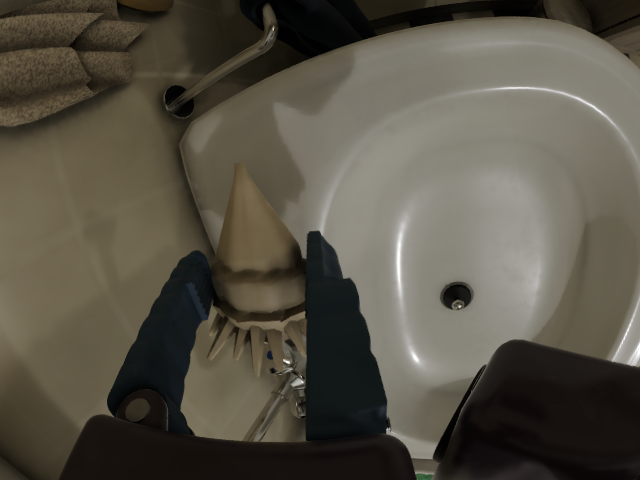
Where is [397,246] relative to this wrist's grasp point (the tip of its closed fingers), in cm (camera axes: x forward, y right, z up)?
(16.3, 11.8, 0.1)

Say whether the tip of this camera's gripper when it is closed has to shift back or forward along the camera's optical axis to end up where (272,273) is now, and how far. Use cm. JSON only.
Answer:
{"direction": "back", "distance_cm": 3.2}

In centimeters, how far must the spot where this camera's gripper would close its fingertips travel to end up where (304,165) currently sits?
8.1

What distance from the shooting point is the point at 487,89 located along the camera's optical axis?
13.9 centimetres

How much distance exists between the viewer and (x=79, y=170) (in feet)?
0.524

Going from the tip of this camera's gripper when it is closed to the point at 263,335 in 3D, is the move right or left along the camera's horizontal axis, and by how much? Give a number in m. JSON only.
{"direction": "left", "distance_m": 0.030}

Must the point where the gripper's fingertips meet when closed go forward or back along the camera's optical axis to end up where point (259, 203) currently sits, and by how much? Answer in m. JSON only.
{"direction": "back", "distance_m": 0.026}

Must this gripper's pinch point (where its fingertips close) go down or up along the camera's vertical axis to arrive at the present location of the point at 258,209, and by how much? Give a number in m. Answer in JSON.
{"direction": "up", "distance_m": 0.030}

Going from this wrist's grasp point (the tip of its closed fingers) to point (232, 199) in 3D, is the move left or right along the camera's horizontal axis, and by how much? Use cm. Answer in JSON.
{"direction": "left", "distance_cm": 5.2}

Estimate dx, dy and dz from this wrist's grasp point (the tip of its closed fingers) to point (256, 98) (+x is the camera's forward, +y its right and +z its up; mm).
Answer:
(6, -48, 135)

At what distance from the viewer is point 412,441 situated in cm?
36.2

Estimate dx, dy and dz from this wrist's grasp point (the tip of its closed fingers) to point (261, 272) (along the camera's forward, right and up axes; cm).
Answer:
(-3.4, -2.9, -1.0)

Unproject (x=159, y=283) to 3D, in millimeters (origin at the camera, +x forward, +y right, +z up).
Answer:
(237, -172, -47)

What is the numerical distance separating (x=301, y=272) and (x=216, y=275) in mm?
60

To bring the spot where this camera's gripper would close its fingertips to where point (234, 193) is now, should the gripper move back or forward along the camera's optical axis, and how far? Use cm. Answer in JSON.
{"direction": "back", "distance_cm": 2.7}

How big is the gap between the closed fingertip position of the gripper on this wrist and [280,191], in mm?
79

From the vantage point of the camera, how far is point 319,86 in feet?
0.598

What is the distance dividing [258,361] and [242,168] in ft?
0.427

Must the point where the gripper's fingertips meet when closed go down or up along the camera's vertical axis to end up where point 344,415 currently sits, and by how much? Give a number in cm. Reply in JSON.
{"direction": "down", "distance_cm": 3.4}

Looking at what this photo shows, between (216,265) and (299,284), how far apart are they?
6.2 centimetres
